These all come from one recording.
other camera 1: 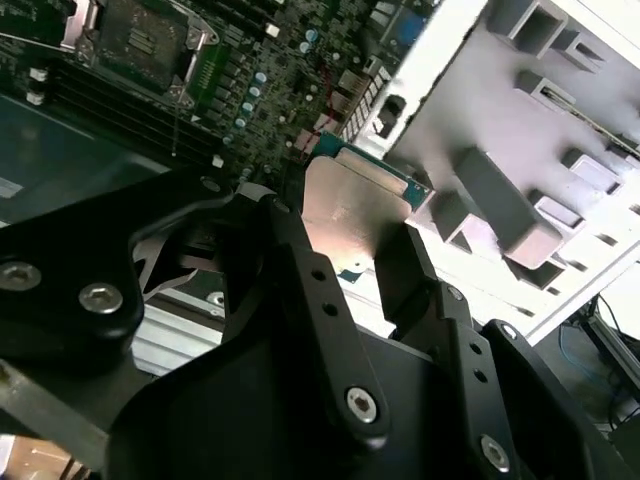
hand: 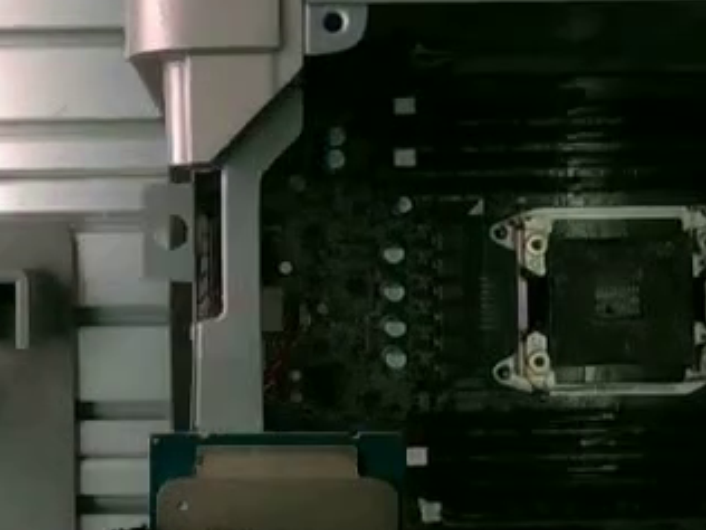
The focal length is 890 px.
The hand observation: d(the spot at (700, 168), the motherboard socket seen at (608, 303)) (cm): 7
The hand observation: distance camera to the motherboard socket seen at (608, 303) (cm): 37
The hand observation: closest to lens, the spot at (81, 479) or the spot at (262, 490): spot at (262, 490)
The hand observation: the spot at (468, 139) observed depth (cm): 36
